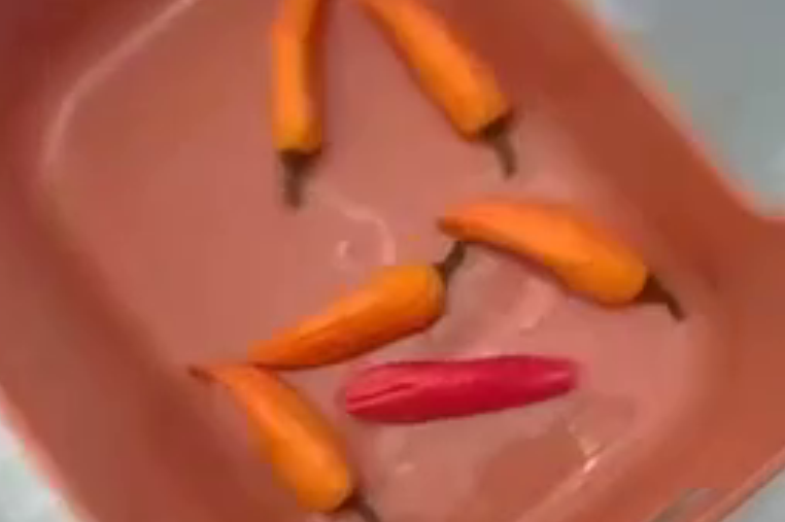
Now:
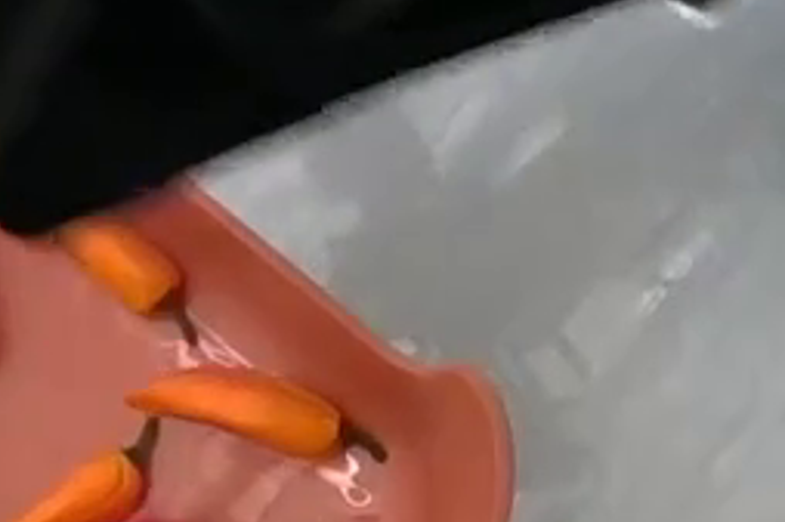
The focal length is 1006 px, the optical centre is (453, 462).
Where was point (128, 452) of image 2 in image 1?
[436, 266]
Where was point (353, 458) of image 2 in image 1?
[650, 314]
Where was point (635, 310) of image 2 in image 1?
out of view
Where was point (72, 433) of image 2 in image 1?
[380, 239]
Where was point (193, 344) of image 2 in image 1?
[510, 172]
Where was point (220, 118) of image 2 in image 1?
moved
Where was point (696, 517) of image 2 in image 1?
out of view
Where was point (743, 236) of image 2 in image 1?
out of view
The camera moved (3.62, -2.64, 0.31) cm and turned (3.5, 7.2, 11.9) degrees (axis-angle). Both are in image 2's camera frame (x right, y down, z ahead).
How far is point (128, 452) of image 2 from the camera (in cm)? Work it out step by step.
Same point in image 1: (436, 266)
Lens distortion: small
Corrected for the turn = (436, 266) rotated by (-3.5, -7.2, -11.9) degrees = (276, 348)
Parallax in x = 276 - 128 = 148 px
Pixels from centre = 276 - 453 = -177 px
Depth = (focal length · move right - pixels from centre · move ahead) / parallax = (1006 · 3.62 - (-177) · 0.31) / 148 = (3641.72 - (-54.87)) / 148 = 3696.59 / 148 = 25.0 cm
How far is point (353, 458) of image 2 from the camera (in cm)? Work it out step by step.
Same point in image 1: (650, 314)
Lens distortion: small
Corrected for the turn = (650, 314) rotated by (-3.5, -7.2, -11.9) degrees = (494, 354)
Parallax in x = 494 - 353 = 141 px
Pixels from centre = 494 - 453 = 41 px
Depth = (focal length · move right - pixels from centre · move ahead) / parallax = (1006 · 3.62 - 41 · 0.31) / 141 = (3641.72 - 12.71) / 141 = 3629.01 / 141 = 25.7 cm
